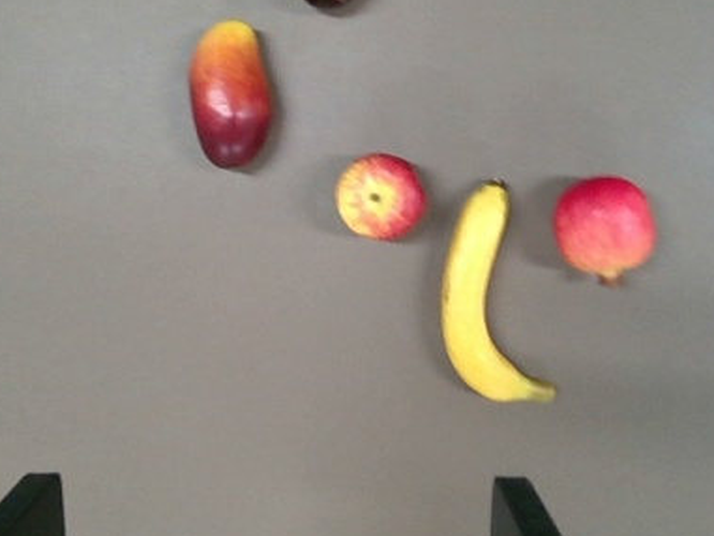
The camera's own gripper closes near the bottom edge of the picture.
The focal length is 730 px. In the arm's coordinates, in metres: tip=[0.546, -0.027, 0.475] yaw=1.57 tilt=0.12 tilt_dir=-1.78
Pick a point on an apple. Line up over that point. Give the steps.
Apple: at (381, 190)
Spot straight below the gripper: (377, 276)
Offset right in the image ≈ 0.007 m
Offset up in the image ≈ 0.075 m
Image right, in the arm's axes = (cos(yaw), sin(yaw)) = (cos(1.57), sin(1.57)) = (0.001, 1.000)
Image up, in the arm's axes = (-sin(yaw), cos(yaw)) = (-1.000, 0.001)
Move = offset right × image right + offset up × image up = 0.007 × (0.001, 1.000) + 0.075 × (-1.000, 0.001) = (-0.075, 0.007) m
Target = tip + move = (0.546, -0.027) + (-0.075, 0.007) = (0.471, -0.020) m
Distance to move = √((-0.075)² + 0.007²) = 0.075 m
Lined up already (within 0.02 m)? 0.075 ≥ 0.02, so no
